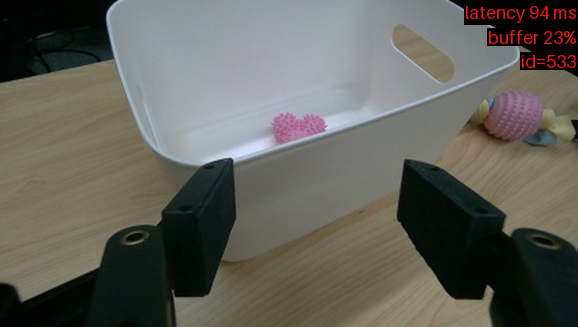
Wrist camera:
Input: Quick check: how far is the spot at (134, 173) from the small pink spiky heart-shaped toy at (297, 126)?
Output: 17.1 cm
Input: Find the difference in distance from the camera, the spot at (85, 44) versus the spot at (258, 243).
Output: 133.5 cm
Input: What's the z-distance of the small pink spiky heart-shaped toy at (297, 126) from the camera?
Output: 30.6 cm
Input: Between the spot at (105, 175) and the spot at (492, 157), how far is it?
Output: 42.7 cm
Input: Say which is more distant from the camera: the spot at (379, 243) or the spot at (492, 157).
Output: The spot at (492, 157)
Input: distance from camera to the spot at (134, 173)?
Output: 29.6 cm
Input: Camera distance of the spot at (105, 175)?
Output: 29.2 cm
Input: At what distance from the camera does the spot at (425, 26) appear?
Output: 27.1 cm
